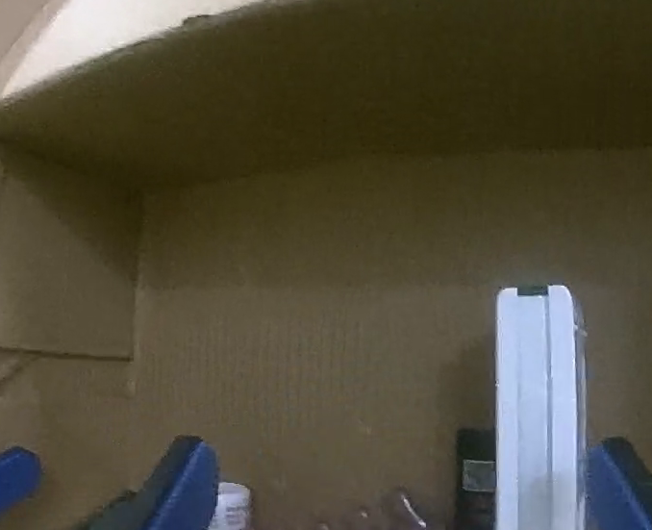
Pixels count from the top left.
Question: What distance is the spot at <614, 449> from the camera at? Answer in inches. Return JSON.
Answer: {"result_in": 3.9}

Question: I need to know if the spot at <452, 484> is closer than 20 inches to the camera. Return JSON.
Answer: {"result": true}

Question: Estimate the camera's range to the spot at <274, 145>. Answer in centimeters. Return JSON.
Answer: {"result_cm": 20.8}

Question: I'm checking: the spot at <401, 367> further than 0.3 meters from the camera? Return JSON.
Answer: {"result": false}

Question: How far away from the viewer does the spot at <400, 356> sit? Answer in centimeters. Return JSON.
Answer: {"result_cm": 20.1}

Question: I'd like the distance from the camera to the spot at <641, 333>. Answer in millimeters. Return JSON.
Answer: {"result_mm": 163}

